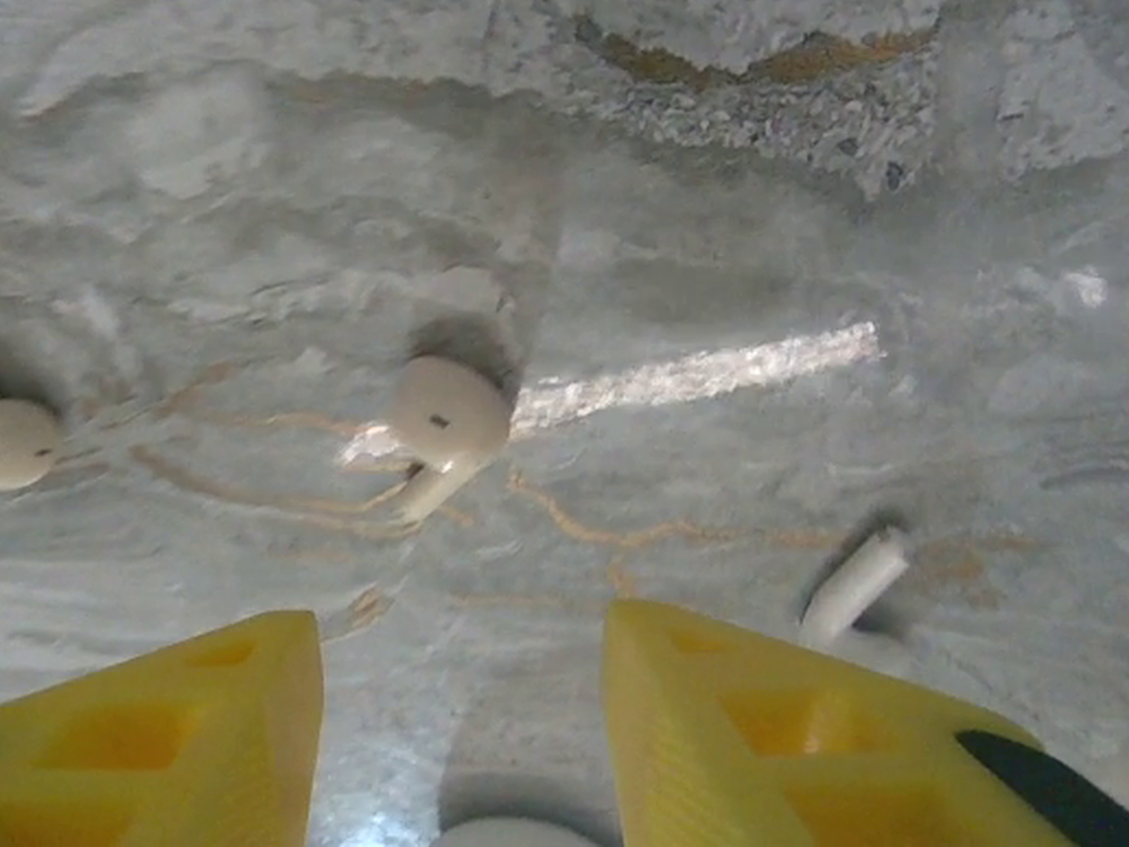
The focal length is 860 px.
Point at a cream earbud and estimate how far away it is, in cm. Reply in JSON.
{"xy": [454, 414], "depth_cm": 12.7}
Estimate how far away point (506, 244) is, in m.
0.118
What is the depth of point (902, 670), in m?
0.134
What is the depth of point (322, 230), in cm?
12.3
